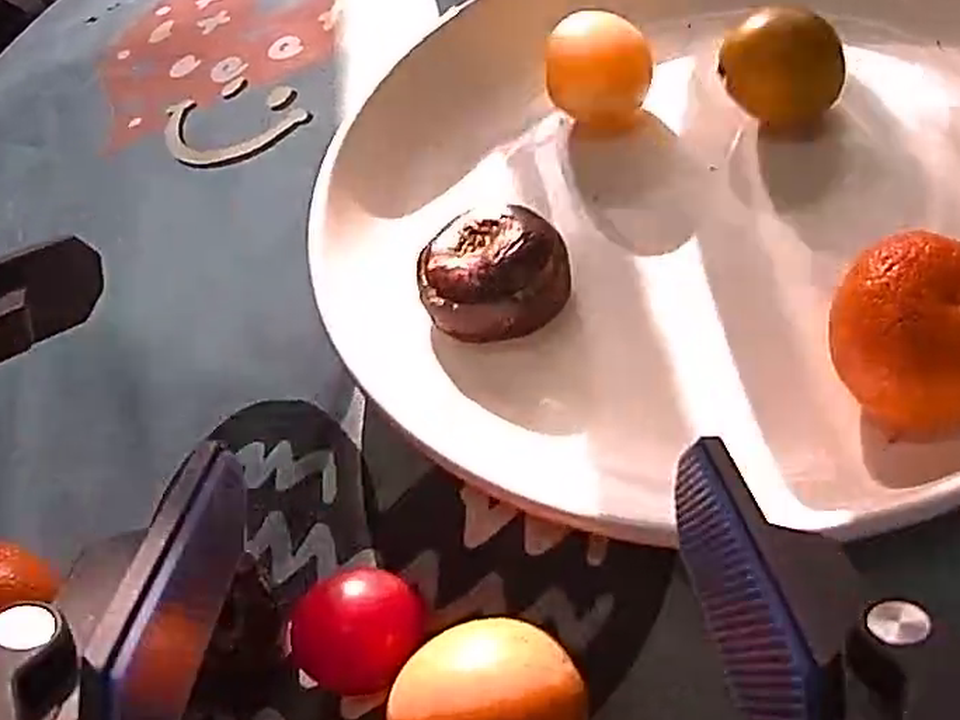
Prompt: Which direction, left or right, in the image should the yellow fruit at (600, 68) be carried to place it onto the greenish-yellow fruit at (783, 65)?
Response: Right

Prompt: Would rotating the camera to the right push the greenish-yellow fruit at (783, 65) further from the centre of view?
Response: No

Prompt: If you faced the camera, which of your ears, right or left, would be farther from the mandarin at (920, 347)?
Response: Right

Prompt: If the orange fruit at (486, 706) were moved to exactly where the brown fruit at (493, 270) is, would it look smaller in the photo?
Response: Yes

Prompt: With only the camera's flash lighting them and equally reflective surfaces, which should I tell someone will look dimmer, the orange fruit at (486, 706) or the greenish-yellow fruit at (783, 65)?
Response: The greenish-yellow fruit

